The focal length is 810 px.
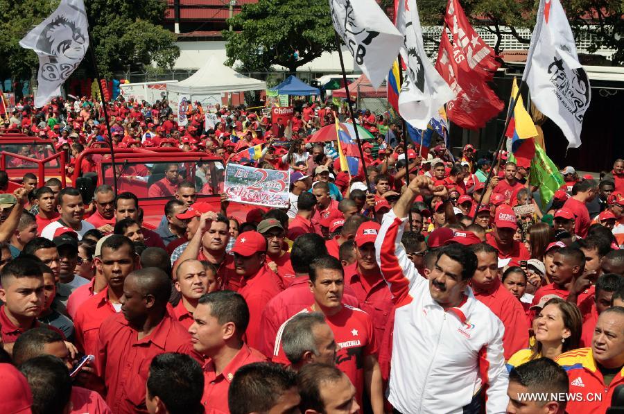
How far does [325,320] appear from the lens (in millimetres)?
4320

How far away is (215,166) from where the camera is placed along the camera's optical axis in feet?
36.4

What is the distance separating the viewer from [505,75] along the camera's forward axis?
21.3 meters

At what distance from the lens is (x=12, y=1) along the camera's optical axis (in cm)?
5103

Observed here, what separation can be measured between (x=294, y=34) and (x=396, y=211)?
153 ft

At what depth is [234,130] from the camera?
2531 centimetres

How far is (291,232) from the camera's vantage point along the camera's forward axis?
26.8 feet

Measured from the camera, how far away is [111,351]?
15.1 feet

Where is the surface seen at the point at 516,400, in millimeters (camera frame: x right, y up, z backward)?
(971, -916, -3814)

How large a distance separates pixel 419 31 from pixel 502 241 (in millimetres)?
2181

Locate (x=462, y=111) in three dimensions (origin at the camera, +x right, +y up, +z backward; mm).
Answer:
(2078, 1325, -11148)

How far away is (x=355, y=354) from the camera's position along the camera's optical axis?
470 centimetres

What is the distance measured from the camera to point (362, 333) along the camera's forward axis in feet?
15.6

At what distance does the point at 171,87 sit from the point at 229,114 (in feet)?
9.41

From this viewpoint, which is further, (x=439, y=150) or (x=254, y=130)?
(x=254, y=130)

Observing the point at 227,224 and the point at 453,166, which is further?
the point at 453,166

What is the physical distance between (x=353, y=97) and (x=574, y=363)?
26724mm

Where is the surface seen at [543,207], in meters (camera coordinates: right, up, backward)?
(3.04, -0.01, -10.59)

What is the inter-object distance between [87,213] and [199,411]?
279 inches

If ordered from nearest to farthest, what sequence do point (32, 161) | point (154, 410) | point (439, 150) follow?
point (154, 410) → point (32, 161) → point (439, 150)

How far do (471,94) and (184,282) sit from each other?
6.81m

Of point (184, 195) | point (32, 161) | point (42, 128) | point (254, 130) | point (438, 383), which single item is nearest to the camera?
point (438, 383)

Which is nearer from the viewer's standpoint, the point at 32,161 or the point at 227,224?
the point at 227,224
